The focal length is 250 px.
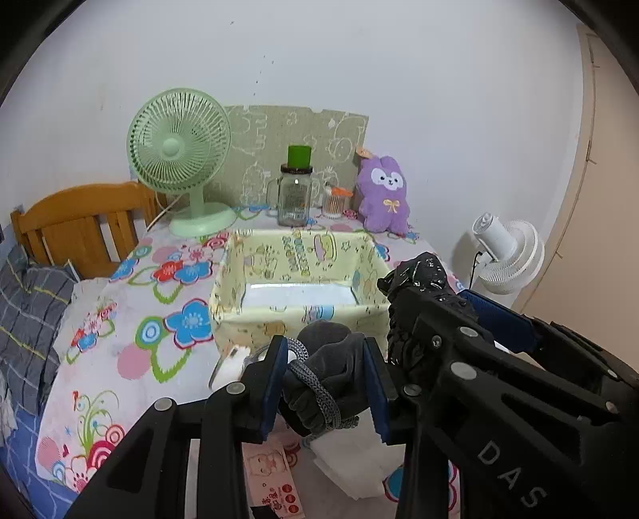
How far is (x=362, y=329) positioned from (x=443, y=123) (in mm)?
689

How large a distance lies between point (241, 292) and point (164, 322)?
0.411ft

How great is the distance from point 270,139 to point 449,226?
0.659 meters

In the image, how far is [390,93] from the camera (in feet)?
1.655

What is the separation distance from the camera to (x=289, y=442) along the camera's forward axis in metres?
0.202

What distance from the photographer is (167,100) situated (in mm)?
277

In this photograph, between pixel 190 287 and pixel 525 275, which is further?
pixel 525 275

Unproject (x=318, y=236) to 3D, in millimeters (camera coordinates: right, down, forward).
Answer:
(-6, -60, 339)

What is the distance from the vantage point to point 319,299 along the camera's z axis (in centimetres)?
36.0

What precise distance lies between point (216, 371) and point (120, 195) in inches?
26.91

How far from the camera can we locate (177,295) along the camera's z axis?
1.124 ft

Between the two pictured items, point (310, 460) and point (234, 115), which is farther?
point (234, 115)

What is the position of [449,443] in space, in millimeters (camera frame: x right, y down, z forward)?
(28, 36, 39)

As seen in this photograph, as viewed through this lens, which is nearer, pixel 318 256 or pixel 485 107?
pixel 318 256

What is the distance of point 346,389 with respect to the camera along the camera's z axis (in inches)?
4.22

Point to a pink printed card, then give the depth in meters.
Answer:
[271,470], 0.167 meters

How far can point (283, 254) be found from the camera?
0.342m

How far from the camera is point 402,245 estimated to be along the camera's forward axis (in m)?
0.556
